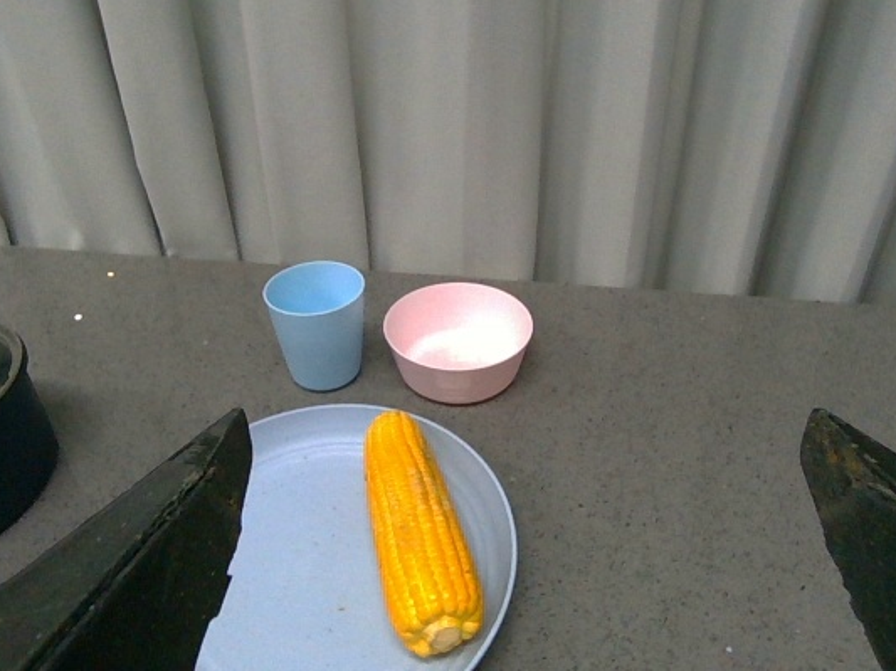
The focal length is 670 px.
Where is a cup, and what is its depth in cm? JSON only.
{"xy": [298, 291], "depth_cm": 54.4}
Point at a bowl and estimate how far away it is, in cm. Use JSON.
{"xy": [459, 335], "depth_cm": 59.0}
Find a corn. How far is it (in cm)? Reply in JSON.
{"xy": [432, 591], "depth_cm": 33.3}
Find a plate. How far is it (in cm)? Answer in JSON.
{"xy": [301, 607], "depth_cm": 37.4}
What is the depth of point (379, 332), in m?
0.607
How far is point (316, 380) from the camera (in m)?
0.533
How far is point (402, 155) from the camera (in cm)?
64.0
